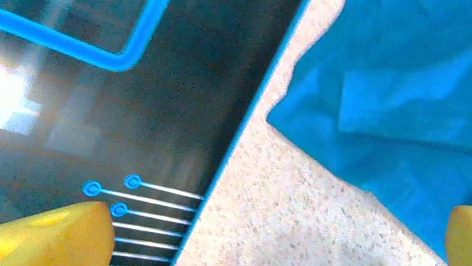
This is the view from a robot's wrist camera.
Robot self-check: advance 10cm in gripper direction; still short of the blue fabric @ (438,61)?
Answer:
yes
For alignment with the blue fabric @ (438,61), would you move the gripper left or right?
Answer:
right
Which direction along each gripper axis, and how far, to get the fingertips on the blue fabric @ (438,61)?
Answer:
11.9cm right, 4.4cm down and 19.9cm forward
